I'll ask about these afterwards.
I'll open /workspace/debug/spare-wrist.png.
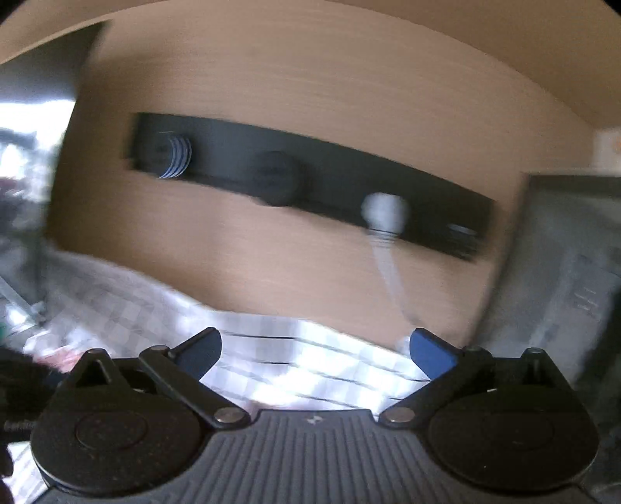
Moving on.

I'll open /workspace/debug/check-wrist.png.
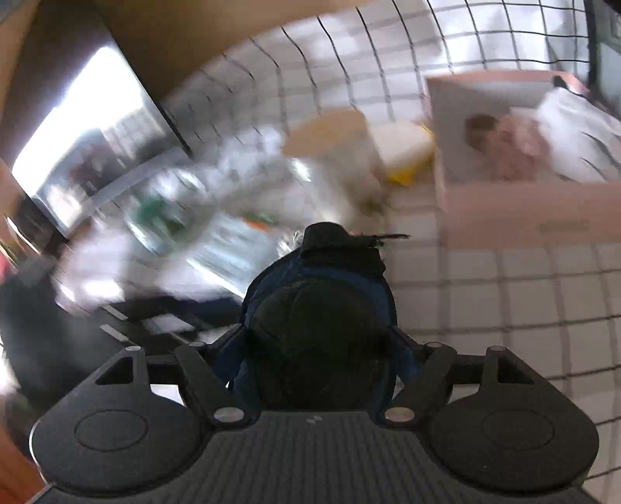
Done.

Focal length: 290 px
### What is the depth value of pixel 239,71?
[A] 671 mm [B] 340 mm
B

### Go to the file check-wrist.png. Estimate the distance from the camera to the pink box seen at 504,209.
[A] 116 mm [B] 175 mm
B

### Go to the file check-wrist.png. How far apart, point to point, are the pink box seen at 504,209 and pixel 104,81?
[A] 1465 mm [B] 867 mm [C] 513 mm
C

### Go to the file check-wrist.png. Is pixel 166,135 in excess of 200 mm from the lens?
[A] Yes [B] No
A

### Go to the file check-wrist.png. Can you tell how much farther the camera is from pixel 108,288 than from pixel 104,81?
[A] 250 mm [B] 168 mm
B

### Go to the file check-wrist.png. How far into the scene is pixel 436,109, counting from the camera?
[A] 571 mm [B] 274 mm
B

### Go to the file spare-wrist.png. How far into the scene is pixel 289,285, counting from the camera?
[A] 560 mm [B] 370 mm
B

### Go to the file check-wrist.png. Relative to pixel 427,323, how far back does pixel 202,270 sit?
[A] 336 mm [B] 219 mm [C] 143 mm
C

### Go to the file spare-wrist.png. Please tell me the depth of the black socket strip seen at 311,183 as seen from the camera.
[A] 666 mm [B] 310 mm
B

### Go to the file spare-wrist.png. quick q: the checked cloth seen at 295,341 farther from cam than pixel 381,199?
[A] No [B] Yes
B

